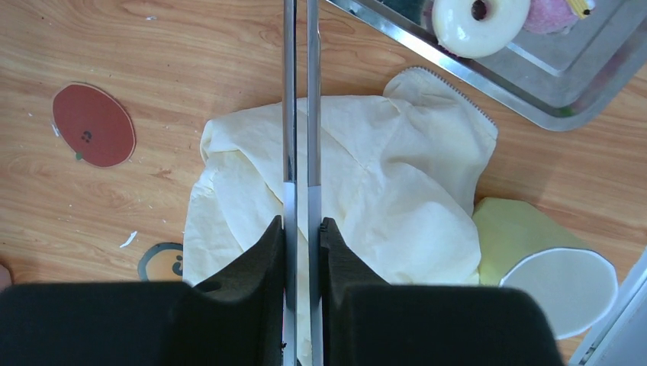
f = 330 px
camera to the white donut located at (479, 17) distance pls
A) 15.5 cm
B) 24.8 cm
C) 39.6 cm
B)
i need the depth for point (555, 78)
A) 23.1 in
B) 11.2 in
B)
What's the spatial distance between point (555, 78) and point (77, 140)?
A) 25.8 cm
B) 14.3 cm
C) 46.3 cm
C)
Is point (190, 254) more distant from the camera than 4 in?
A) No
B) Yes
B)
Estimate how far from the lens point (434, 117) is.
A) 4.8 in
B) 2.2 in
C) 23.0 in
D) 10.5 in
D)
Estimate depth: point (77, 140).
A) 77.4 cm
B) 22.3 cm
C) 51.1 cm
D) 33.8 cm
D)
